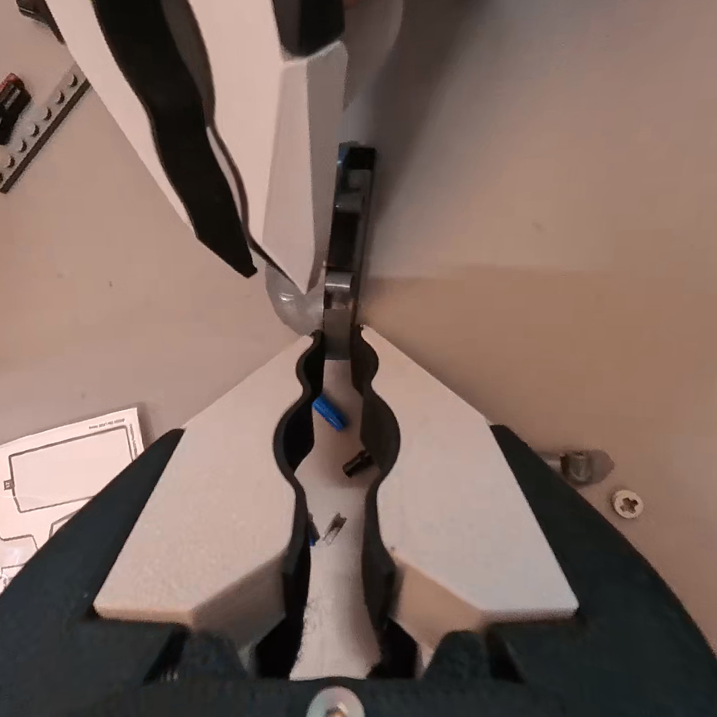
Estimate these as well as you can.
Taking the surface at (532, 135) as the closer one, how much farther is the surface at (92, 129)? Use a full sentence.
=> From the camera, the surface at (92, 129) is more distant than the surface at (532, 135) by 3.3cm.
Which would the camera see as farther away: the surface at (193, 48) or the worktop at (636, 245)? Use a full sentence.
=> Of the pair the surface at (193, 48) and the worktop at (636, 245), the one farther out is the worktop at (636, 245).
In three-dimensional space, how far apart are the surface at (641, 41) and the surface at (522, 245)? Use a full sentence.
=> Measured point to point, the surface at (641, 41) and the surface at (522, 245) are 6.3cm apart.
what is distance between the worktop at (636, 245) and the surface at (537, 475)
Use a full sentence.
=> The worktop at (636, 245) and the surface at (537, 475) sit about 9.5cm from each other.
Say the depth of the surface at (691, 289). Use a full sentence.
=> The distance between the lens and the surface at (691, 289) is 14.3cm.
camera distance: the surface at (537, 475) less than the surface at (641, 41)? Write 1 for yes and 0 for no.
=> 1
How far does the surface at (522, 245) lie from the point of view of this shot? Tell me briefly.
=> Measured from the camera, the surface at (522, 245) is 15.2cm away.
